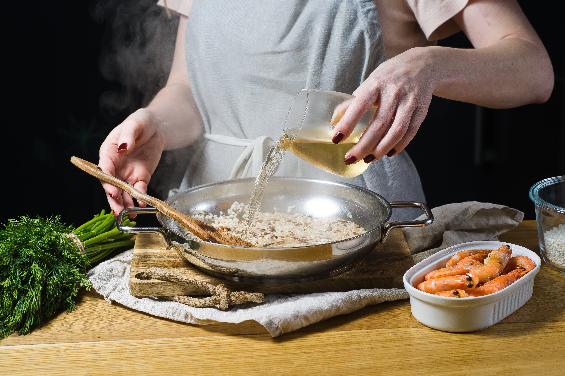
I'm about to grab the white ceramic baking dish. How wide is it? 9.8 cm
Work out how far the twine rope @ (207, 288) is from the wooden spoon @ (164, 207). 12.5 cm
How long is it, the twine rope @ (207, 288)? 15.0 cm
